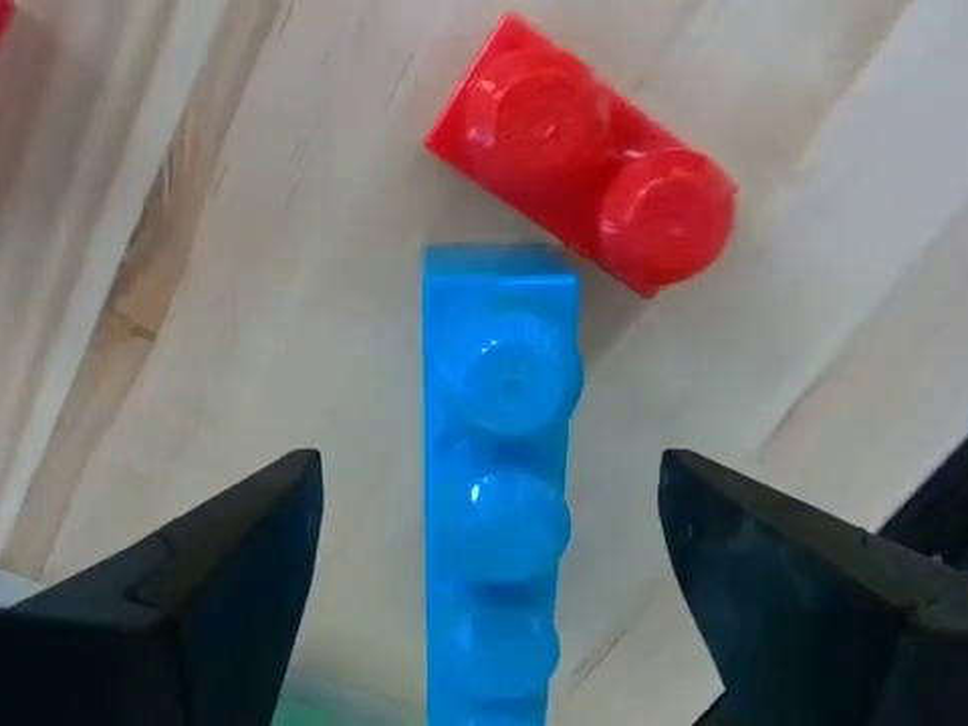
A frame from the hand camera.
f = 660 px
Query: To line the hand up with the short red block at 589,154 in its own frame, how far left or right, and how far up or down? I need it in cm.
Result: Right by 2 centimetres and up by 5 centimetres
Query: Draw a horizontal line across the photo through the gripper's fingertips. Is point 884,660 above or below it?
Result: Below
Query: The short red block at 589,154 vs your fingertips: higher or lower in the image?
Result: Higher
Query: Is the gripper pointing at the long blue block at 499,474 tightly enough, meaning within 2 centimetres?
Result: Yep
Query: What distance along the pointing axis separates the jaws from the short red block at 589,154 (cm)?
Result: About 3 centimetres
